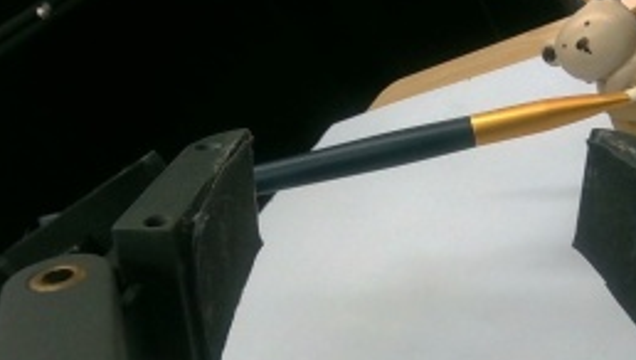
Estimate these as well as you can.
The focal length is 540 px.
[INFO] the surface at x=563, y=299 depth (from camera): 0.220 m
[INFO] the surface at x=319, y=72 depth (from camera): 1.451 m
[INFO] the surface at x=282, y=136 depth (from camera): 1.359 m
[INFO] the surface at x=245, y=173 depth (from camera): 0.099 m
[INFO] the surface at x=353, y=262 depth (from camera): 0.361 m
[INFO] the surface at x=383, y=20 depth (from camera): 1.492 m
